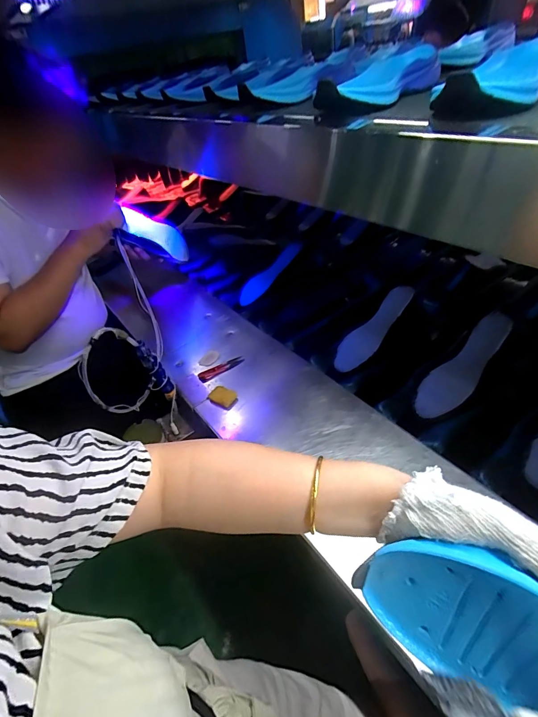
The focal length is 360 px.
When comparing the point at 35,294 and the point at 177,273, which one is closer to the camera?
the point at 35,294

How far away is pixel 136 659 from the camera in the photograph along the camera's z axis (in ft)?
0.654

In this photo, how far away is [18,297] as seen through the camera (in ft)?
2.430

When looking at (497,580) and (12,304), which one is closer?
(497,580)

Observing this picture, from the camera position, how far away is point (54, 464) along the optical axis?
225 millimetres

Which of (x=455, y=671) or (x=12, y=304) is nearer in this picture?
(x=455, y=671)

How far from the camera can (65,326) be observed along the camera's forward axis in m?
0.935

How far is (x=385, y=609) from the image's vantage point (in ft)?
0.833

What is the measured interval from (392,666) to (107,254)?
128.2 cm

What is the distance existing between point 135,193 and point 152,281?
832 millimetres

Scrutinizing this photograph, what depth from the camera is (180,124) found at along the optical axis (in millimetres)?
719

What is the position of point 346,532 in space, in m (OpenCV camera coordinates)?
(0.060, 0.135, 0.277)

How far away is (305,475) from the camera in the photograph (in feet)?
0.920

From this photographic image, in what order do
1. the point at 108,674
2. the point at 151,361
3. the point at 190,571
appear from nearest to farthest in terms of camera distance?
the point at 108,674 → the point at 190,571 → the point at 151,361

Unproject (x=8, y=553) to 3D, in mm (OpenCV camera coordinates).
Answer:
(-126, 94, 172)

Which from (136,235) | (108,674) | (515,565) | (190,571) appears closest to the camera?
(108,674)

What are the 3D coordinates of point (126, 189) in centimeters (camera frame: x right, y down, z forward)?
(-72.4, -85.7, 180.1)

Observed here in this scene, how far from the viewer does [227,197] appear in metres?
1.675

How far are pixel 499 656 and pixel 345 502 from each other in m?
0.125

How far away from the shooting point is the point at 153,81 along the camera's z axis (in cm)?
127.8

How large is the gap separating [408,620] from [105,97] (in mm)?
1586

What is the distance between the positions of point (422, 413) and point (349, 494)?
1.496ft

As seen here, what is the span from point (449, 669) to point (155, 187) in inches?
83.24
